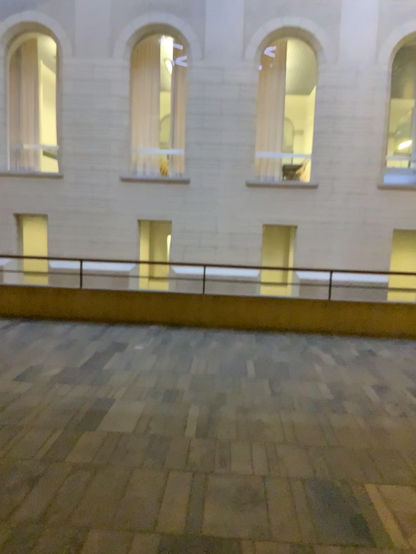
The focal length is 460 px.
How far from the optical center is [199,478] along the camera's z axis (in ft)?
9.07

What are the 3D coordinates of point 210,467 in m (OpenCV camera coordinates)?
(0.02, 1.23, 2.89)

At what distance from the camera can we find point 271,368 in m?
4.89

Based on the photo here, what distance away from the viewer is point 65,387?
4.09m

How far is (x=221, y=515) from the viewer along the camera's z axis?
95.5 inches

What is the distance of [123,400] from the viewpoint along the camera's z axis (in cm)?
387

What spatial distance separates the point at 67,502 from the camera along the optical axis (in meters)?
2.49

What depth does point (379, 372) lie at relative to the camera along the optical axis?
15.8ft

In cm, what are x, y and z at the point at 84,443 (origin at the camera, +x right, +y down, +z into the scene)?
(-82, 116, 311)

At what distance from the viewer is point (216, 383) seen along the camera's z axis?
4379 millimetres

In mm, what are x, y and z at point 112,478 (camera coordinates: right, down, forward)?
(-555, 1220, 2725)

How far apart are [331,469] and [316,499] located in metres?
0.37

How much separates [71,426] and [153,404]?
2.33ft

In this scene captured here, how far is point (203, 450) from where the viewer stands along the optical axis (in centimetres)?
311

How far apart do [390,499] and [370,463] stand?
1.30 ft
